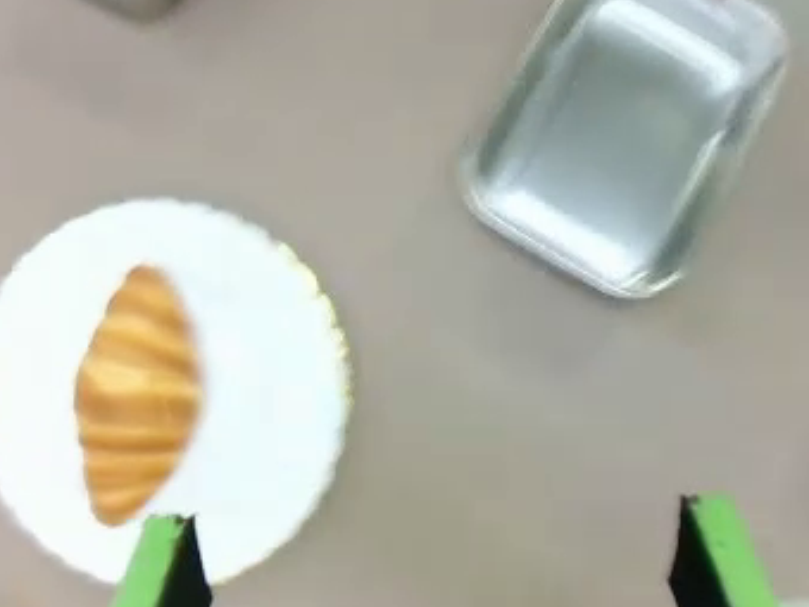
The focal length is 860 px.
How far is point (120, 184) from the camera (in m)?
0.501
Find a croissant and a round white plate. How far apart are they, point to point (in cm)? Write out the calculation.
Croissant: at (136, 379), depth ≈ 44.1 cm
Round white plate: at (253, 474), depth ≈ 46.5 cm
Difference across the image ≈ 8.0 cm
Depth difference = 46.5 − 44.1 = 2.4 cm
Distance = √(difference across the image² + depth difference²) = √(8.0² + 2.4²) = 8.4 cm
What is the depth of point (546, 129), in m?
0.493
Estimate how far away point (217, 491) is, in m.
0.465
